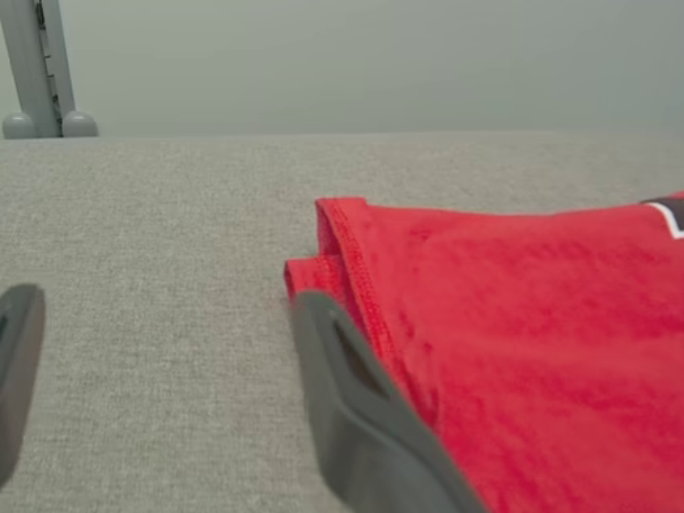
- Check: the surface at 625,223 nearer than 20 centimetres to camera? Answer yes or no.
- no
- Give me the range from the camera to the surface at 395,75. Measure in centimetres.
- 69.9 centimetres
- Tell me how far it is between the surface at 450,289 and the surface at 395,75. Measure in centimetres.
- 49.4 centimetres
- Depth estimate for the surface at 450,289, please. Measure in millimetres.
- 248 millimetres
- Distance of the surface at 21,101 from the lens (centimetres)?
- 65.8 centimetres
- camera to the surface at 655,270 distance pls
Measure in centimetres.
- 25.2 centimetres
